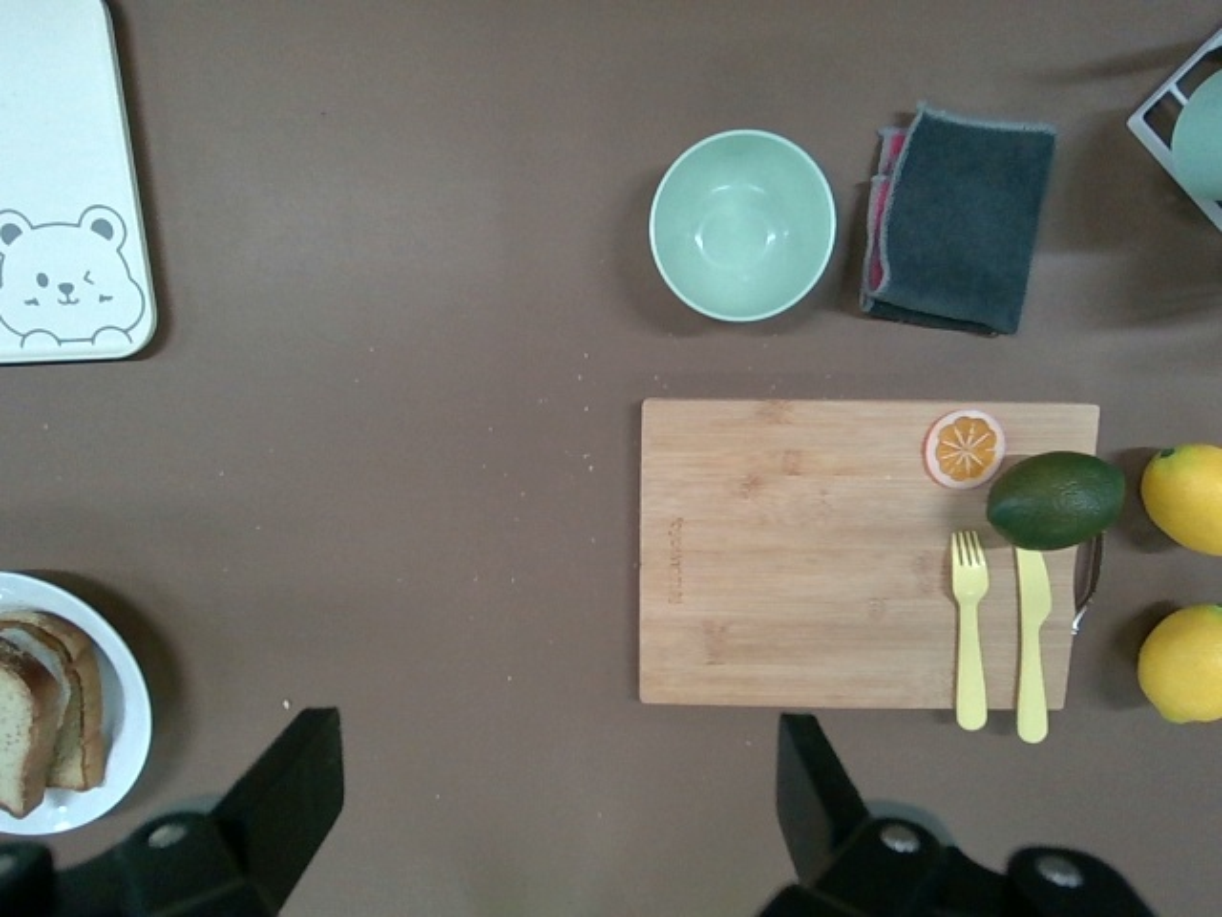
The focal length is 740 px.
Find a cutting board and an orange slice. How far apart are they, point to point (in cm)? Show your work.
Cutting board: at (795, 516), depth ≈ 54.7 cm
Orange slice: at (965, 444), depth ≈ 52.9 cm
Offset in the image plane ≈ 13.0 cm
Depth offset = 54.7 - 52.9 = 1.8 cm
Distance = √(offset in the image plane² + depth offset²) = √(13.0² + 1.8²) = 13.1 cm
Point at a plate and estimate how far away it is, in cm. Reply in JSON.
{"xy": [65, 810], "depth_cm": 60.4}
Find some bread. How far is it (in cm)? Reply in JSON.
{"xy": [31, 692], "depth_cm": 53.3}
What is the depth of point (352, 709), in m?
0.605
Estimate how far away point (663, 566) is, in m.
0.558
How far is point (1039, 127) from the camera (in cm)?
49.4
